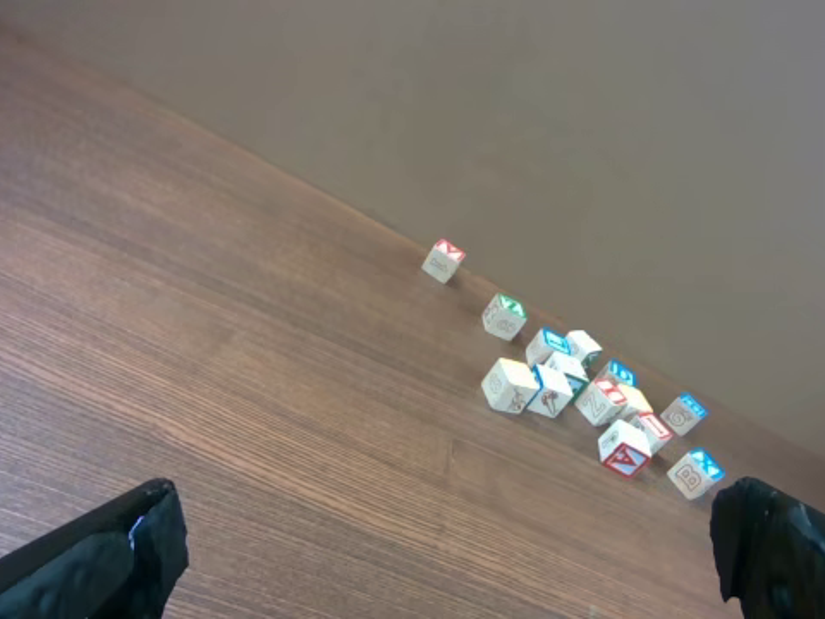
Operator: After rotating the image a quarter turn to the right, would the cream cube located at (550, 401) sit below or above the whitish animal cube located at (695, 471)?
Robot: Above
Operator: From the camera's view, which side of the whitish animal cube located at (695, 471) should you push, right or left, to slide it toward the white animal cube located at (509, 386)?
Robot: Right
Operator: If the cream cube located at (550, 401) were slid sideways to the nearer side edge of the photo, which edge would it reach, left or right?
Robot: Right
